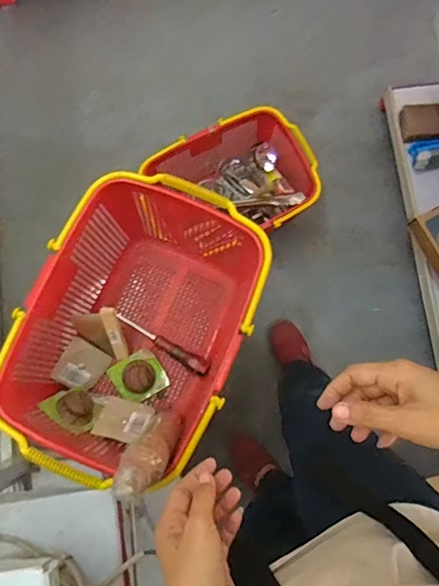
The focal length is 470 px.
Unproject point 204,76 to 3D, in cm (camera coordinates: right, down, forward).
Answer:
(-5.0, -72.3, 157.7)

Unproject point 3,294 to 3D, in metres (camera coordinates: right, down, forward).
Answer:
(-0.612, 0.004, 1.351)

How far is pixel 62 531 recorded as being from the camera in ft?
2.362

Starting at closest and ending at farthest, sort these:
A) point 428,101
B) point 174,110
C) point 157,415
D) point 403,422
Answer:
point 403,422 → point 157,415 → point 428,101 → point 174,110

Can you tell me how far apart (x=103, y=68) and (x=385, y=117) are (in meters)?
0.899

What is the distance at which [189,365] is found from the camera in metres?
0.824

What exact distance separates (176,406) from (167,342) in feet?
0.374

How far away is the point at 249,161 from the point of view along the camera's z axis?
1.277 m

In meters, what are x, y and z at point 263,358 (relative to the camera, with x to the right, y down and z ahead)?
(0.116, 0.173, 1.252)

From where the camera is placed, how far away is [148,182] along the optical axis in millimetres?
689

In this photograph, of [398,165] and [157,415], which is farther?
[398,165]

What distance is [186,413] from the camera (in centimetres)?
83.4

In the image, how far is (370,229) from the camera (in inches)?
53.30

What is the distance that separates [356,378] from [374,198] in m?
1.063

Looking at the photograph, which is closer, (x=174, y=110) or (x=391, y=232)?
(x=391, y=232)

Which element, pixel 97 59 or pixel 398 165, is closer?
pixel 398 165

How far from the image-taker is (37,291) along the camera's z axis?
677 millimetres

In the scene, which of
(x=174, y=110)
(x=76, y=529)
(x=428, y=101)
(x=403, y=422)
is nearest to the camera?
(x=403, y=422)

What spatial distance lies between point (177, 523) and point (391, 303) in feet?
3.590

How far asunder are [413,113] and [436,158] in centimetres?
13.5

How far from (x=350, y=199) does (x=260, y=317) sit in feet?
1.435

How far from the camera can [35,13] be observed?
1.504 meters

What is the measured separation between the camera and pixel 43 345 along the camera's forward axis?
74.9 centimetres
